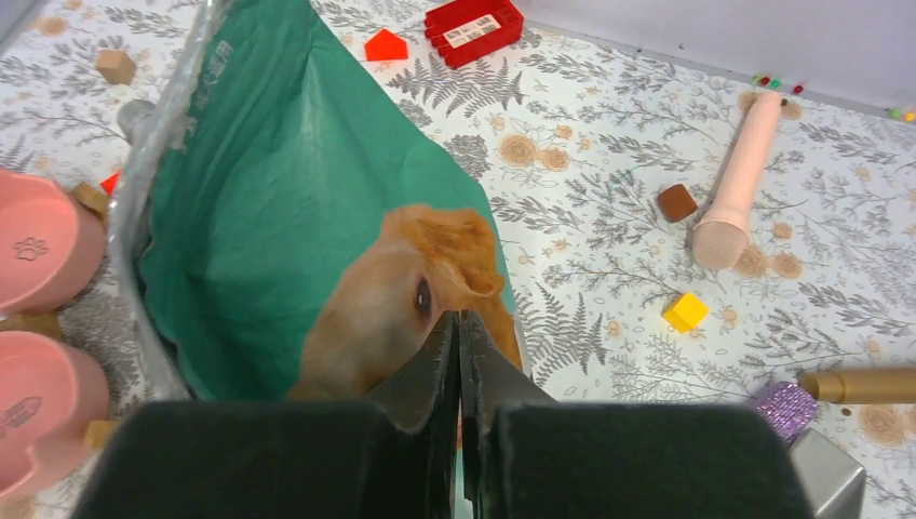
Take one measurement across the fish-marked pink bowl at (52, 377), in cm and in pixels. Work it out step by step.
True size ≈ 10.8 cm
Opposite edges: (54, 341), (54, 482)
Size in the image = 482 - 341 = 141 px
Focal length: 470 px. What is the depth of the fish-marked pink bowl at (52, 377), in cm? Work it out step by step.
Depth = focal length * true size / size in the image = 470 * 10.8 / 141 = 36.0 cm
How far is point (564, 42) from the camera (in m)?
0.569
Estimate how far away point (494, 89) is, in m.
0.540
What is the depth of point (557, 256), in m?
0.469
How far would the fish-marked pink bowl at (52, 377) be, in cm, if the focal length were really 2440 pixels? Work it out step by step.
Depth = focal length * true size / size in the image = 2440 * 10.8 / 141 = 186.9 cm
